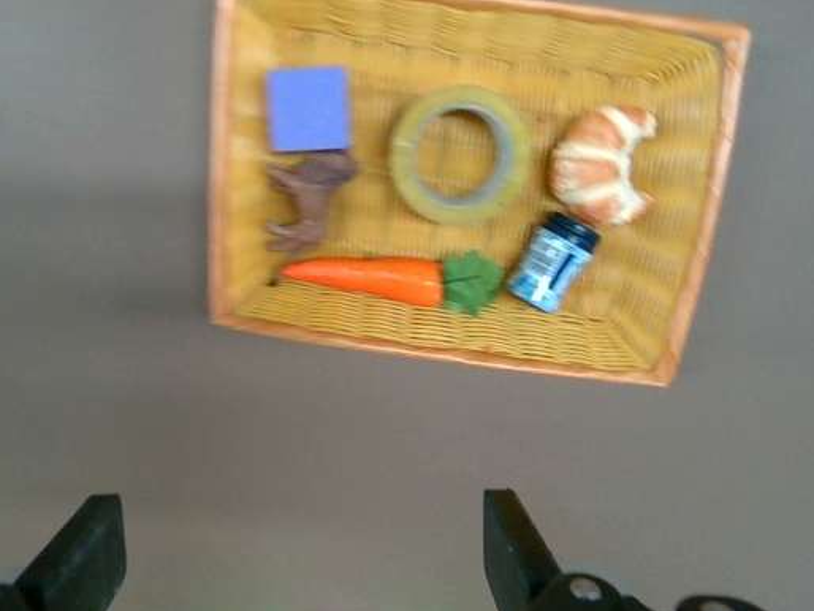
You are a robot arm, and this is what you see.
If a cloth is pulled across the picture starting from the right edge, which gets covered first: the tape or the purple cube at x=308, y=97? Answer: the tape
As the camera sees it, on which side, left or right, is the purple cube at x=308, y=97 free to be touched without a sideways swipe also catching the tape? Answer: left
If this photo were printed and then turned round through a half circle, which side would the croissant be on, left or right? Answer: left
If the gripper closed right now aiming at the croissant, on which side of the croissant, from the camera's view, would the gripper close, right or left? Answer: left
